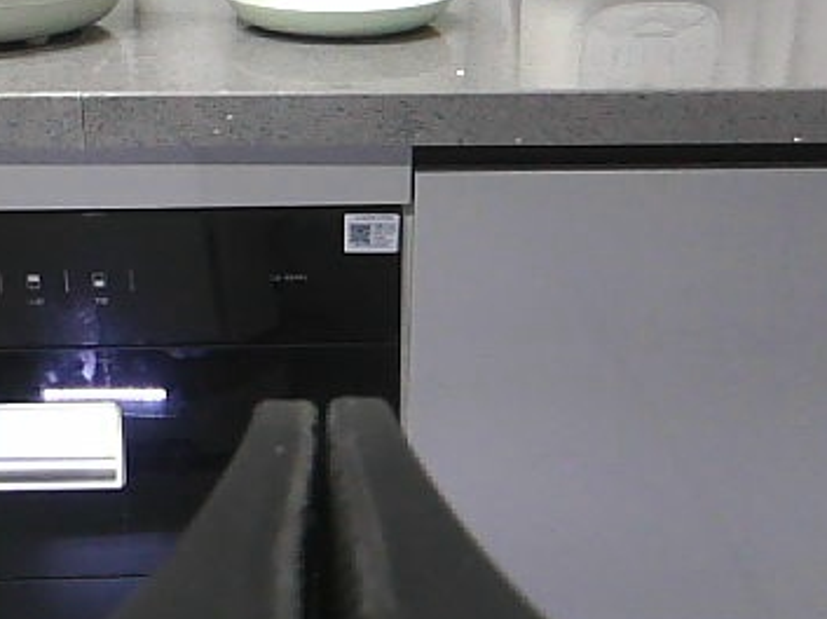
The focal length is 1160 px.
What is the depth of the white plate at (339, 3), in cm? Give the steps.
True size ≈ 17.5 cm
Edge pixels: (233, 3), (446, 3)
Size in pixels = 446 - 233 = 213 px
Distance from the camera = focal length × true size / size in pixels = 1160 × 17.5 / 213 = 95.3 cm
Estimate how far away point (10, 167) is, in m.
0.82
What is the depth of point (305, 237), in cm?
84.4
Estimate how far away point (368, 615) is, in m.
0.08
